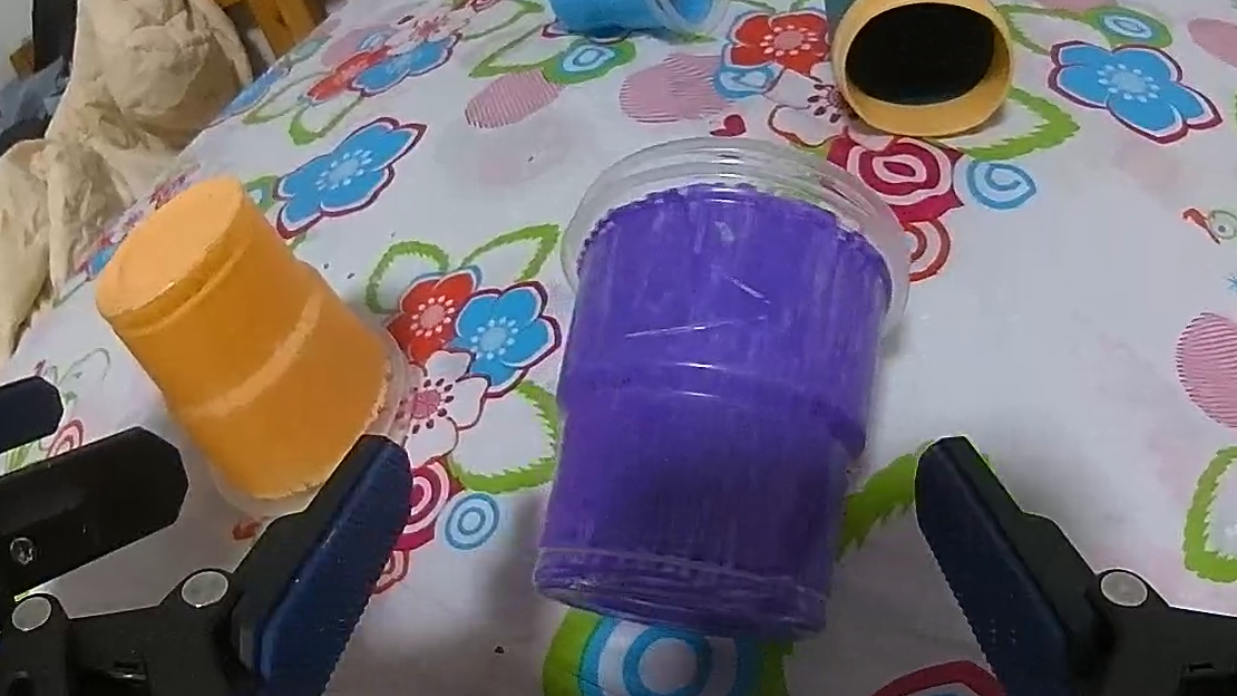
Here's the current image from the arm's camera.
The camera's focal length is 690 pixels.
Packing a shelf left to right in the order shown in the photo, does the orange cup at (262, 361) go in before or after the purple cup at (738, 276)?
Before.
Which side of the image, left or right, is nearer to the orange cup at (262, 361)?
Left.
